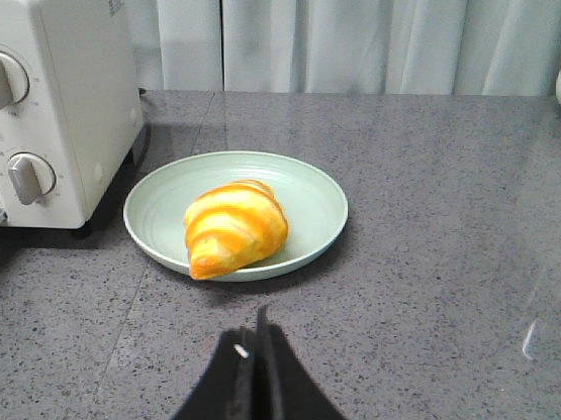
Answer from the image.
**Question:** Would the bread make it through a 10 cm-wide passage? Write 1 for yes and 0 for no.
**Answer:** 1

**Question:** how far is it the white oven at column 56, row 101 to the bread at column 234, row 228
Report lengths in centimeters. Leave out the unit.
**Answer:** 15.2

**Question:** Could you check which is nearer to the camera, the pale green plate or the white oven?
**Answer:** white oven

